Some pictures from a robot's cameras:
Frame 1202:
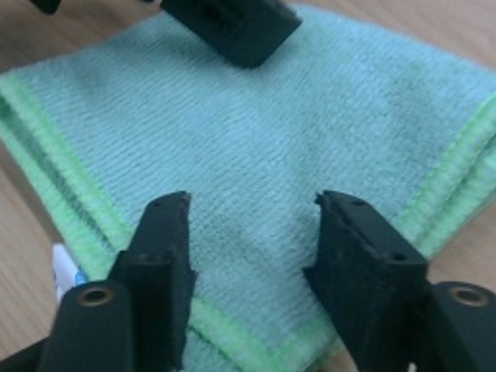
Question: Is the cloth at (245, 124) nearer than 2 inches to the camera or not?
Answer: Nope

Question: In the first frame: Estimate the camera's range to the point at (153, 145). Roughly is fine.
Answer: About 4 inches

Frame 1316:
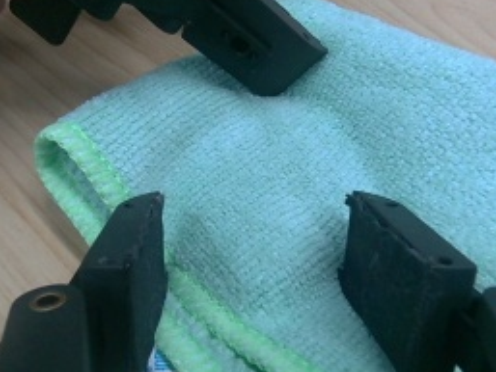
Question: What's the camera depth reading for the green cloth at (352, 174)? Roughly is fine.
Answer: About 4 inches

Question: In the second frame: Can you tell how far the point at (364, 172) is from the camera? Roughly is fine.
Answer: About 5 inches

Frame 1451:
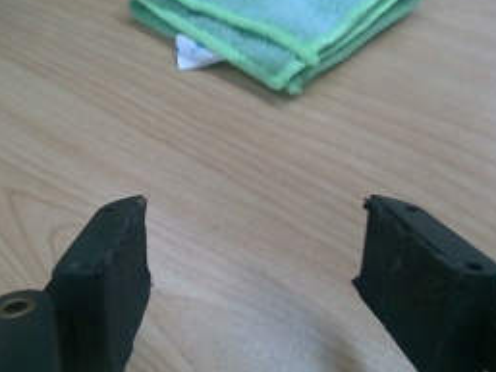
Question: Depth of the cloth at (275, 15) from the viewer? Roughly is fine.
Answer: About 8 inches

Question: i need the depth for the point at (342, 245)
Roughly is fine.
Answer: About 6 inches

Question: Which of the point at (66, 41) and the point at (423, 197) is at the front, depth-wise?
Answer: The point at (423, 197)

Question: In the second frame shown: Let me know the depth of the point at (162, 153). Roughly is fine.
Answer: About 4 inches

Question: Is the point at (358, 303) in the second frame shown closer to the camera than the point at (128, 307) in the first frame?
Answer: Nope

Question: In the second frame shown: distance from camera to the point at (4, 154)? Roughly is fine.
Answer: About 5 inches

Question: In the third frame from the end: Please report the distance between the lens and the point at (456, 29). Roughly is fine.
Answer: About 7 inches

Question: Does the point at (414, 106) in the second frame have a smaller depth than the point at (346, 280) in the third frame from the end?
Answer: Nope

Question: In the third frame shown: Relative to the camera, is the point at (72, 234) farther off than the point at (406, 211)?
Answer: Yep

